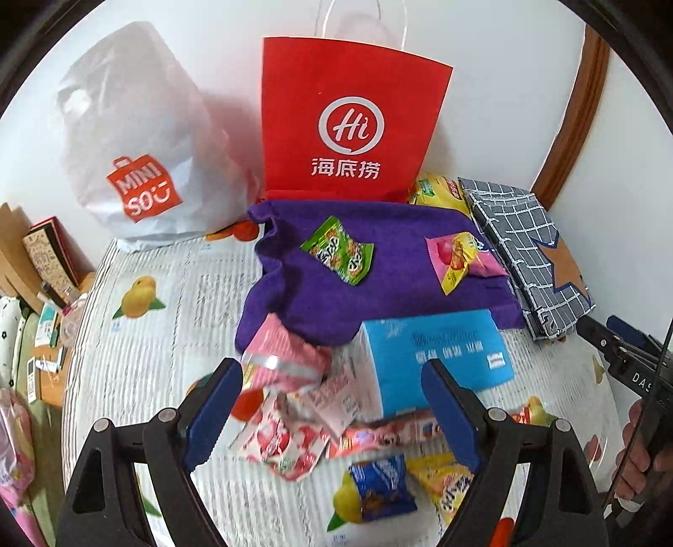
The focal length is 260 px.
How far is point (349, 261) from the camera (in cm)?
30.7
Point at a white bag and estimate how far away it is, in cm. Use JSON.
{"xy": [139, 147], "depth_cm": 18.7}
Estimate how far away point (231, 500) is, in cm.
16.3
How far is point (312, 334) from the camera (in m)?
0.242
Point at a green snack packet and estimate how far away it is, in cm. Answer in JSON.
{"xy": [339, 249], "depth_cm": 29.6}
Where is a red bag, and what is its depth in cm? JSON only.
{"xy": [349, 122], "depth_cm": 27.2}
